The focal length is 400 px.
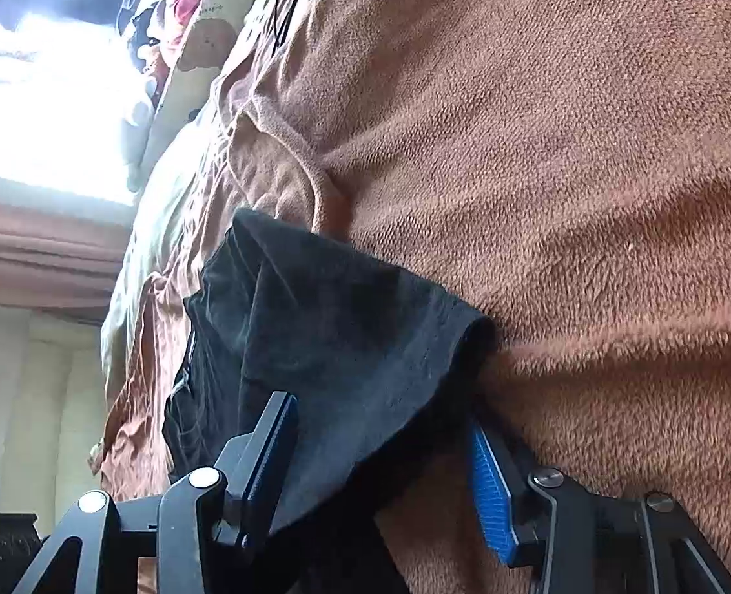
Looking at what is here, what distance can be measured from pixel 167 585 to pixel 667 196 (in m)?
0.119

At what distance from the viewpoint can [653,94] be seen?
0.227ft

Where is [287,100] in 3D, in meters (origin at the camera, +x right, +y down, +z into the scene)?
(-0.049, -0.121, 0.229)

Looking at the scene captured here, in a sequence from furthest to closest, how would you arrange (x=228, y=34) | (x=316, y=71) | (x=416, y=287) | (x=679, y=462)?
(x=228, y=34) > (x=316, y=71) > (x=416, y=287) > (x=679, y=462)

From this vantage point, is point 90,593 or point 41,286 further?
point 41,286

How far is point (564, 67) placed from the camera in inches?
3.64

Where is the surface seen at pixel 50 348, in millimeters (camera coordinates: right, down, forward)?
(-1457, 230, 1454)

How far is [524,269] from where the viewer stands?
101mm

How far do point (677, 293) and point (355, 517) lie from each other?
0.118 meters

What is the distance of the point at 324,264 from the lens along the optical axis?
0.160m

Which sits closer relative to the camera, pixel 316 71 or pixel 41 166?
pixel 316 71

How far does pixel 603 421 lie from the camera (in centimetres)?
8.0

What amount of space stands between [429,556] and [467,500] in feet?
0.075

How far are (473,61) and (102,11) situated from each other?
5.553ft

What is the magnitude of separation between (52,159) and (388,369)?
1883 mm

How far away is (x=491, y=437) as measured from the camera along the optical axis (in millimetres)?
93

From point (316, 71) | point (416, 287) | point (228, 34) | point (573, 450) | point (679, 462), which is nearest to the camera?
point (679, 462)

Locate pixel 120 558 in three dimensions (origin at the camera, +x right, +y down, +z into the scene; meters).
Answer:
(-0.049, 0.051, 0.057)

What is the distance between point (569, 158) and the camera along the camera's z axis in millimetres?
92

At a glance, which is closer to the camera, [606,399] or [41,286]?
[606,399]

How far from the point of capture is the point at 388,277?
0.465ft

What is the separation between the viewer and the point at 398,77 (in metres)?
0.159
